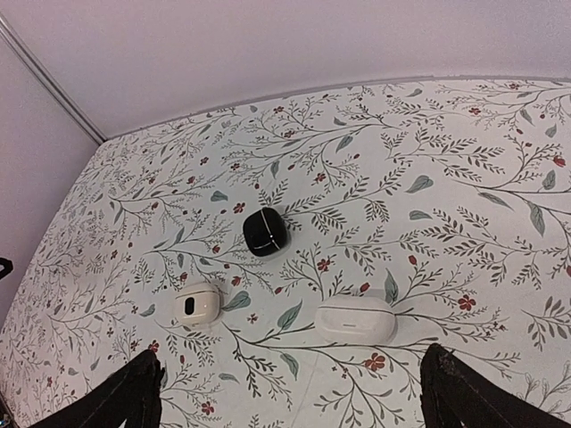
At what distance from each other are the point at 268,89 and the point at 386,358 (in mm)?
470

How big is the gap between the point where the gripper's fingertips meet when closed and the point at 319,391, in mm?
161

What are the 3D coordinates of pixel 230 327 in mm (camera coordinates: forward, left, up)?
(287, 56, -116)

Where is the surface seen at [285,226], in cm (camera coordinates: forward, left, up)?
(31.6, 0.2, -1.4)

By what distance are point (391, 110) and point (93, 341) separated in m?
0.526

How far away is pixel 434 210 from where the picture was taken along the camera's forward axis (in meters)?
0.275

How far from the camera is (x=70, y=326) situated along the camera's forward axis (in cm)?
38.0

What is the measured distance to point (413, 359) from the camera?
0.208 m

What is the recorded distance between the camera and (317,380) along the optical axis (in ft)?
0.746

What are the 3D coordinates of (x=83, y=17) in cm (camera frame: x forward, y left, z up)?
(44.4, 42.3, 40.6)

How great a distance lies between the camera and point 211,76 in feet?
1.729

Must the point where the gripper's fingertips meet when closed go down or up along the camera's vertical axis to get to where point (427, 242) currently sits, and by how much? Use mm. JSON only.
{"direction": "up", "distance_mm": 25}

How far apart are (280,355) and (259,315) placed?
0.155 ft

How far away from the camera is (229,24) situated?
42.7 cm

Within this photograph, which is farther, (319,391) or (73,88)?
(73,88)

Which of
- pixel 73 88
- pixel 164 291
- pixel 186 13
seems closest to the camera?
pixel 164 291

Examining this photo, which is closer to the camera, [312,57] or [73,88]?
[312,57]

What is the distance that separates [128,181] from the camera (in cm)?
54.9

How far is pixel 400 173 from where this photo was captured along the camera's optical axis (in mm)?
315

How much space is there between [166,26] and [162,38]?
0.031m

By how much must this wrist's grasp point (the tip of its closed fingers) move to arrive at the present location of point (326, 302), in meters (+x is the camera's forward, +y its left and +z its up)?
(0.154, -0.032, -0.024)

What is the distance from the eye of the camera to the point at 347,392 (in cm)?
21.2

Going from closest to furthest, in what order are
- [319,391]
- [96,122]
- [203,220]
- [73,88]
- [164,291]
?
[319,391]
[164,291]
[203,220]
[73,88]
[96,122]

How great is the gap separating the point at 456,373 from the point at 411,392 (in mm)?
161

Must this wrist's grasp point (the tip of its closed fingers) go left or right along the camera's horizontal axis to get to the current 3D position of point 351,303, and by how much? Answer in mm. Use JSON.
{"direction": "right", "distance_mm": 51}

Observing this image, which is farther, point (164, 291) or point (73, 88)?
point (73, 88)

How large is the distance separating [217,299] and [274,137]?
24.7cm
